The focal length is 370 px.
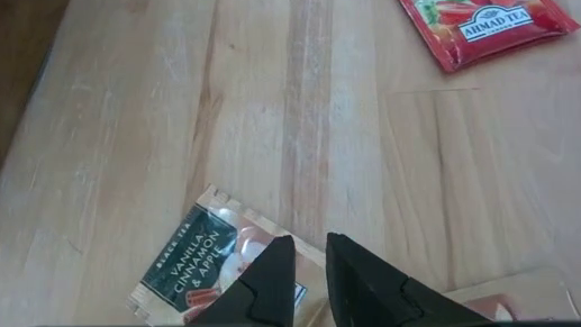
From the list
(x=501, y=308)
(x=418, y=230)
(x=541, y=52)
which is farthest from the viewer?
(x=541, y=52)

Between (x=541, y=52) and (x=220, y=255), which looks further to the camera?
(x=541, y=52)

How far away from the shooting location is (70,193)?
0.605 feet

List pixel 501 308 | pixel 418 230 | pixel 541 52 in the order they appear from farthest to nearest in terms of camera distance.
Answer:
1. pixel 541 52
2. pixel 418 230
3. pixel 501 308

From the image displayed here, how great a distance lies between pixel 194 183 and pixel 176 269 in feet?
0.136

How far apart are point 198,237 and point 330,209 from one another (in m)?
0.062

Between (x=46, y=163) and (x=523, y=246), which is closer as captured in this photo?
(x=523, y=246)

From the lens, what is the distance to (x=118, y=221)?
0.174m

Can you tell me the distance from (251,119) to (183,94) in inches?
1.72

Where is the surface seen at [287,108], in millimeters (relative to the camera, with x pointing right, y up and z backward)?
(-2, 28, -187)

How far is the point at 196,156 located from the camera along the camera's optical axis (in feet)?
0.597

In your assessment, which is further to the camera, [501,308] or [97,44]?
[97,44]

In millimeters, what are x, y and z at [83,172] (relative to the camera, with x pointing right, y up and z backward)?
(-111, -5, -189)

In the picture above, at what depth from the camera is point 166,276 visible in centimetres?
15.8

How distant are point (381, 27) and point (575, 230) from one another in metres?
0.129

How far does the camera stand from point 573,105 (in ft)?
0.546

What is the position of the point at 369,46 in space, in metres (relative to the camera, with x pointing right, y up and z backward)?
(0.041, 0.061, -0.195)

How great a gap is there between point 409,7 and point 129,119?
16.2 cm

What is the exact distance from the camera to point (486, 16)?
0.611 ft

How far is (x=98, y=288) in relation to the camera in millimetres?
161

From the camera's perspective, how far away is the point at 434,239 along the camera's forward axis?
0.487 ft

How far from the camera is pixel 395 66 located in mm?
187

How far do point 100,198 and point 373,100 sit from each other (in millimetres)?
146
